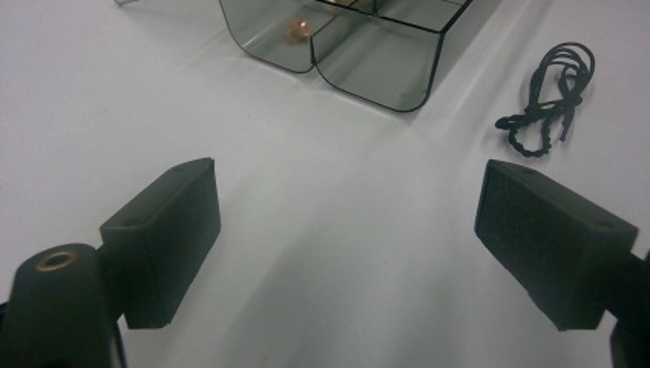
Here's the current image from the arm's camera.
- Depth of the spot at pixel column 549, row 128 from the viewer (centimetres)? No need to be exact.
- Approx. 14 centimetres.
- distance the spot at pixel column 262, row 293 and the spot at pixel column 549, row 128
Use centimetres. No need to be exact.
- Approx. 14 centimetres.
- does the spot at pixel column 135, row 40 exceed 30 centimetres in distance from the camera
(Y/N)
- N.
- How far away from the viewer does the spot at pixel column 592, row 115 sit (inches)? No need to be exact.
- Approx. 6 inches.
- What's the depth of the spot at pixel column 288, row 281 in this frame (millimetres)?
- Approx. 115 millimetres.
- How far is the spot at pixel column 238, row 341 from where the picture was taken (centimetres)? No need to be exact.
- Approx. 10 centimetres.
